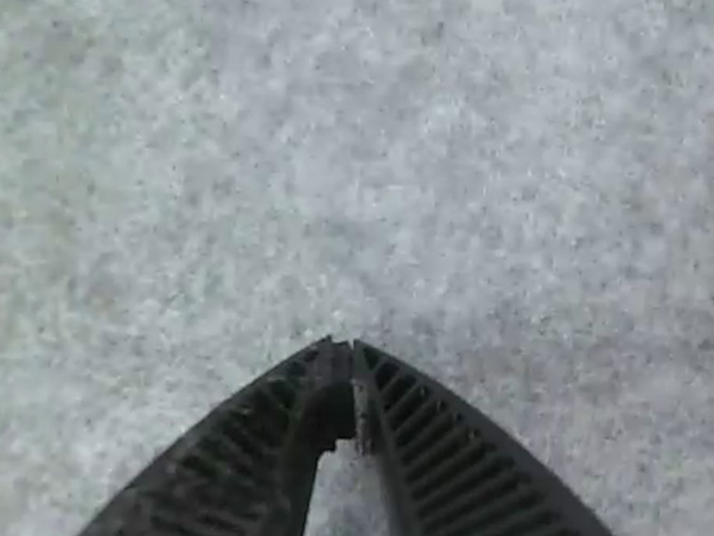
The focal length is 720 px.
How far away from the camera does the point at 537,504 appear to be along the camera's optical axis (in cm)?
8.5

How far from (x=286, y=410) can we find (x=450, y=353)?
43 mm

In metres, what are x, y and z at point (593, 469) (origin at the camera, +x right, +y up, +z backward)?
(0.046, -0.039, -0.139)

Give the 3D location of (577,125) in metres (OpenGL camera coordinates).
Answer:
(0.044, 0.028, -0.141)

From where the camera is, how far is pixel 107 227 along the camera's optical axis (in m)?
0.134

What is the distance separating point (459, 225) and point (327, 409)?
0.048 m

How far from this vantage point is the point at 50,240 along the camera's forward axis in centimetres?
13.3

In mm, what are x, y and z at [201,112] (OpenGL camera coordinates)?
(-29, 29, -136)

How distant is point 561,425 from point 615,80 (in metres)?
0.069

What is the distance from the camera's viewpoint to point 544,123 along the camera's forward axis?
140mm

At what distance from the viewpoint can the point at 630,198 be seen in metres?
0.141

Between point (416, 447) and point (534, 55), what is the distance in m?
0.083

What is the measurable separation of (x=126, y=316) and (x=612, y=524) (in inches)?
3.95

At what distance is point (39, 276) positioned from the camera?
13.3 cm

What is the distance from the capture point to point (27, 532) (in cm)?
13.2

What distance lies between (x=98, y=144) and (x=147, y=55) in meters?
0.019

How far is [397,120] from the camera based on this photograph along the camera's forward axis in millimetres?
138

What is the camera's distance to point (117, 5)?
0.444ft
